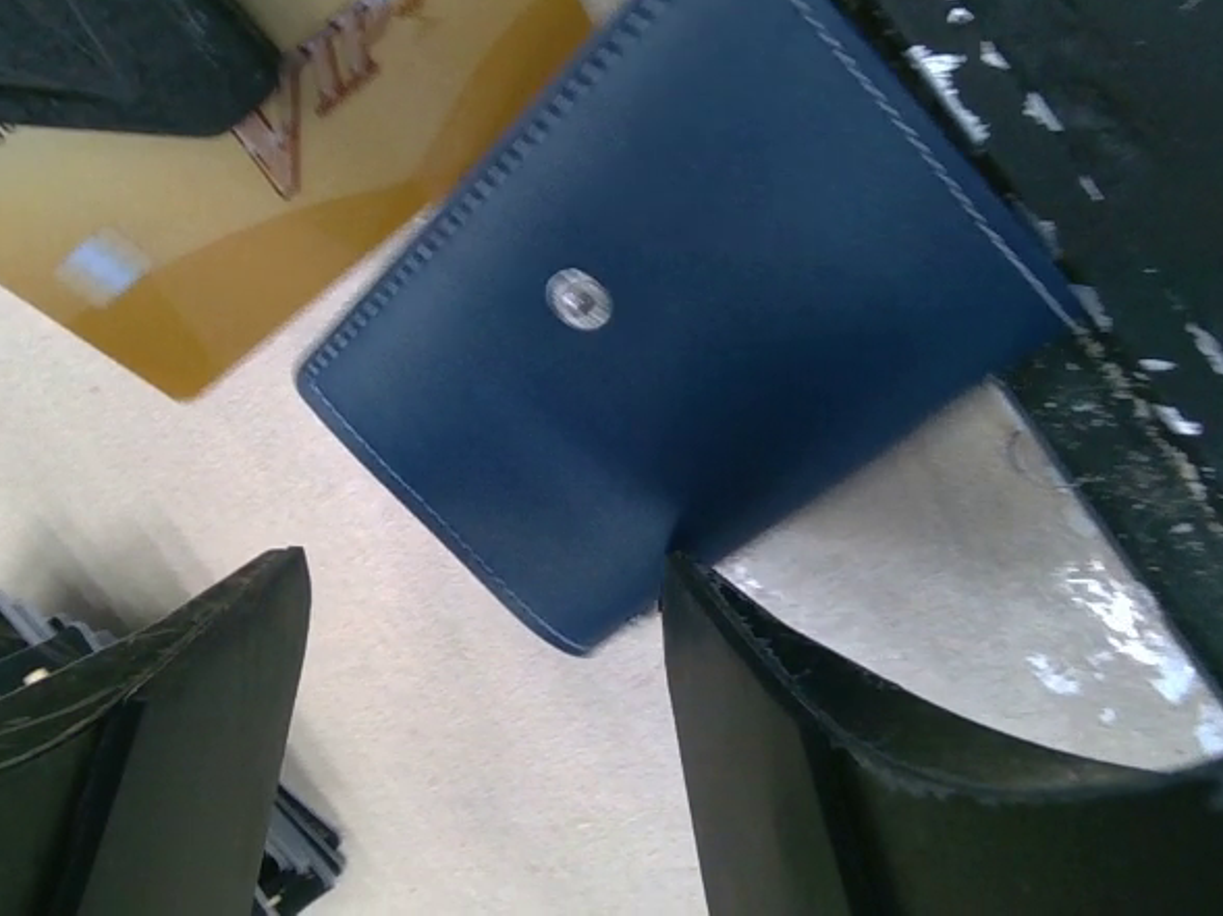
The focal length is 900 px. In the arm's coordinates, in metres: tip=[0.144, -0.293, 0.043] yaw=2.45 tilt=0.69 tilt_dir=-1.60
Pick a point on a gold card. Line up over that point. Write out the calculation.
Gold card: pixel (169, 239)
Going straight down, the gripper lands at: (513, 544)
Gap right in the picture ≈ -0.032 m
Gap up in the picture ≈ 0.055 m
Picture right, in the arm's axes = (cos(yaw), sin(yaw)) = (cos(2.45), sin(2.45)) = (-0.770, 0.638)
Picture up, in the arm's axes = (-sin(yaw), cos(yaw)) = (-0.638, -0.770)
Move = gap right × picture right + gap up × picture up = -0.032 × (-0.770, 0.638) + 0.055 × (-0.638, -0.770) = (-0.010, -0.063) m
Goal = tip + move = (0.144, -0.293) + (-0.010, -0.063) = (0.134, -0.356) m
Distance to move = √((-0.010)² + (-0.063)²) = 0.064 m
Already lined up (within 0.02 m)? 0.064 ≥ 0.02, so no
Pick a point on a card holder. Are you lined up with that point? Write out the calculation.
Card holder: pixel (725, 271)
Going straight down, the gripper lands at: (513, 544)
Gap right in the picture ≈ 0.034 m
Gap up in the picture ≈ 0.050 m
Picture right, in the arm's axes = (cos(yaw), sin(yaw)) = (cos(2.45), sin(2.45)) = (-0.770, 0.638)
Picture up, in the arm's axes = (-sin(yaw), cos(yaw)) = (-0.638, -0.770)
Move = gap right × picture right + gap up × picture up = 0.034 × (-0.770, 0.638) + 0.050 × (-0.638, -0.770) = (-0.058, -0.017) m
Goal = tip + move = (0.144, -0.293) + (-0.058, -0.017) = (0.086, -0.310) m
Distance to move = √((-0.058)² + (-0.017)²) = 0.060 m
Lined up (within 0.02 m)? 0.060 ≥ 0.02, so no
